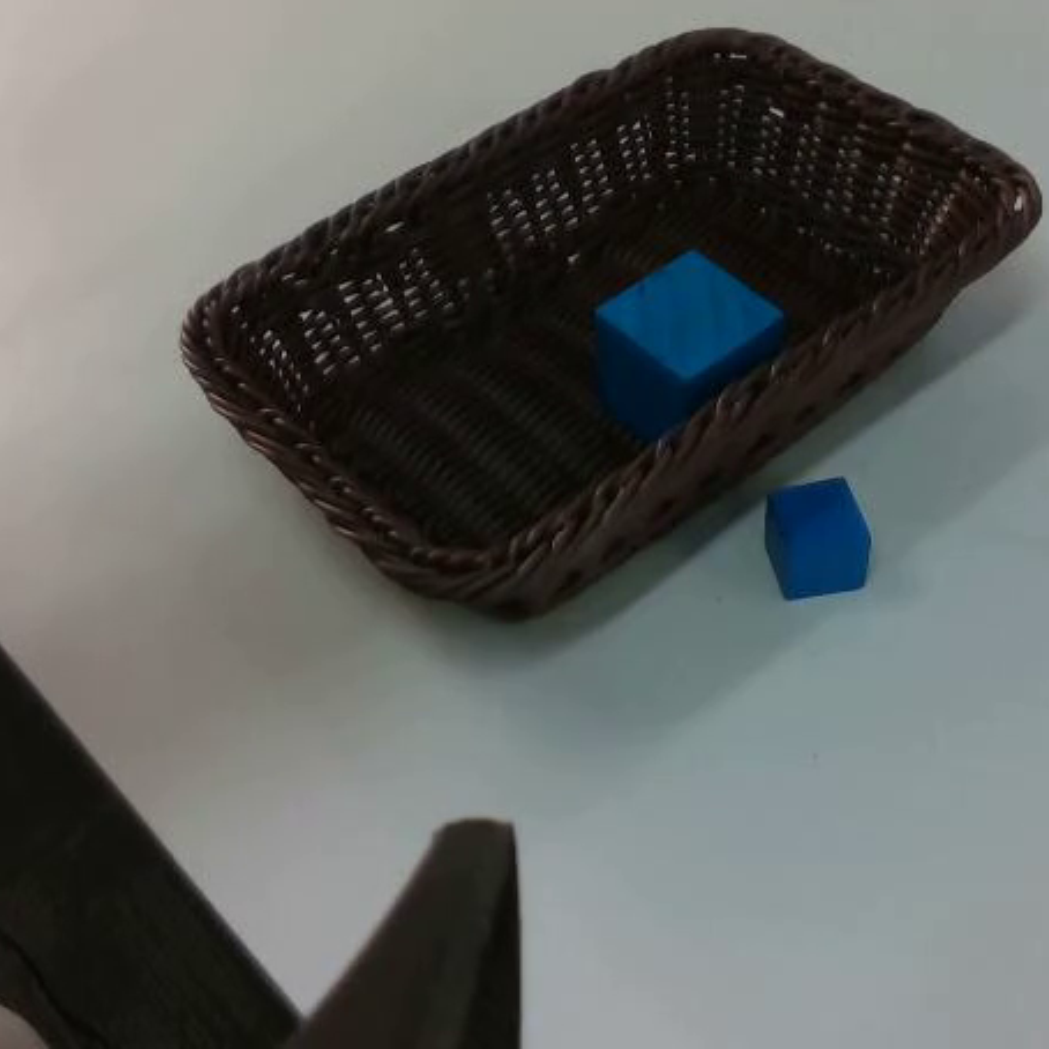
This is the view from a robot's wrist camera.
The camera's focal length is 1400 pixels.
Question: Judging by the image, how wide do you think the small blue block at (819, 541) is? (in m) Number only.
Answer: 0.036

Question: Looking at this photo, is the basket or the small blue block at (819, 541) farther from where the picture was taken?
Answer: basket

